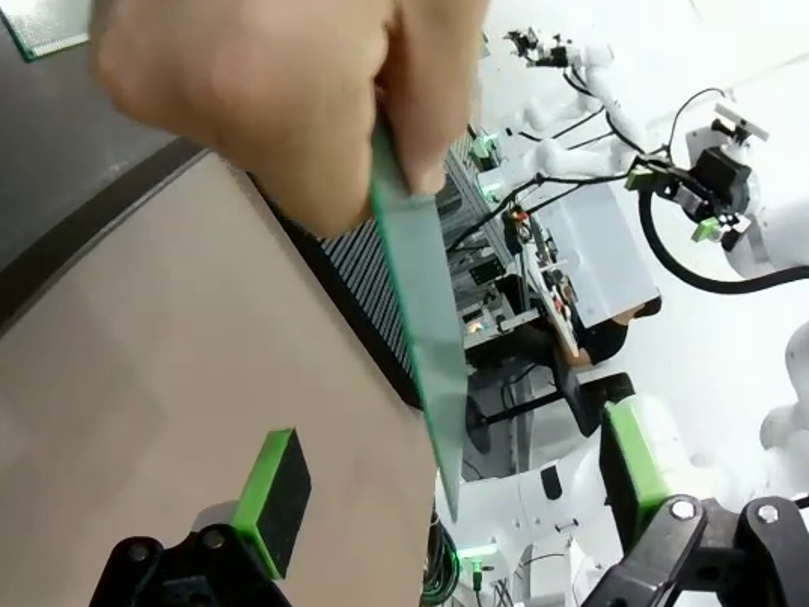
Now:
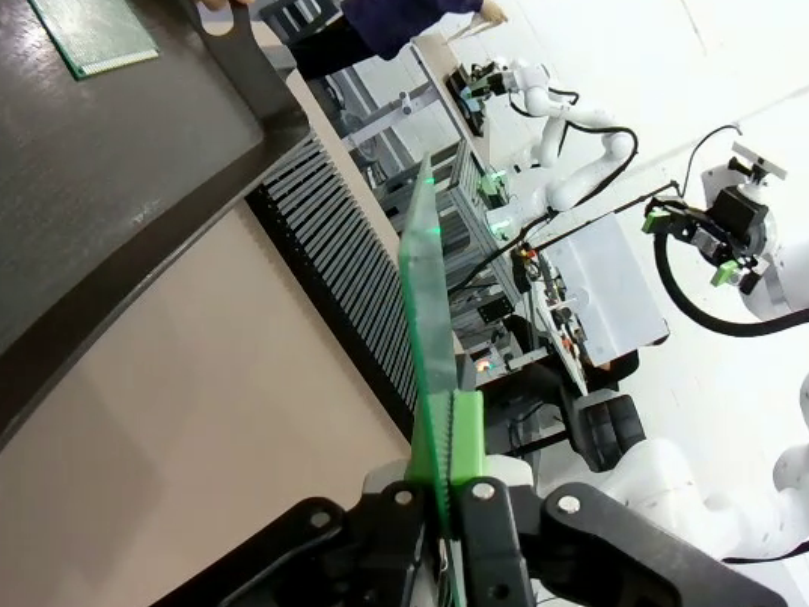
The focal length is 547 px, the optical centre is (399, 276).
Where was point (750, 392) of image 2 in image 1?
[742, 357]
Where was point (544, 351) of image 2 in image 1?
[535, 312]
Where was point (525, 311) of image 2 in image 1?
[516, 272]
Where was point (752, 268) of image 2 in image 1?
[733, 226]
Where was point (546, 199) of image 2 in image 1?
[537, 162]
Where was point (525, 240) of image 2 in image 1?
[516, 202]
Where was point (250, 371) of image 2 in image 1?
[246, 319]
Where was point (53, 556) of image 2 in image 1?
[60, 493]
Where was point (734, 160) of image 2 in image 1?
[717, 121]
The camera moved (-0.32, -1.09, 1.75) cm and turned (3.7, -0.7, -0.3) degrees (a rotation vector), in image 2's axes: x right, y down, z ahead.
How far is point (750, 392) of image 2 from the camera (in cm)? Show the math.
Same point in image 1: (742, 357)
Lens distortion: too large to triangulate
Depth ≈ 344.5 cm
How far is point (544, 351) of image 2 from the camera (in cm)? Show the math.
Same point in image 1: (535, 312)
Lens distortion: small
Without the rotation = (535, 312) rotated by (-3.7, 0.7, 0.3) degrees = (543, 349)
Disparity in y = 349 - 351 = -2 px, too small to triangulate
Depth ≈ 261.3 cm
